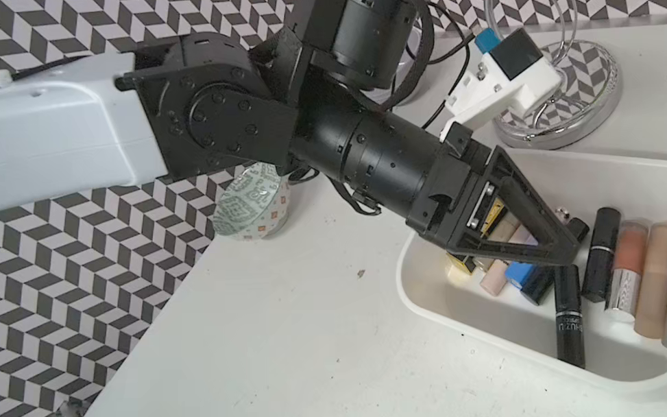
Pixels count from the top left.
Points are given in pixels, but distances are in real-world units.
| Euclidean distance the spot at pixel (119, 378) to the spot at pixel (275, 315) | 25.4 cm |
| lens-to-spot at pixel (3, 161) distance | 26.0 cm |
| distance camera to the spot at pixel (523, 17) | 59.9 cm |
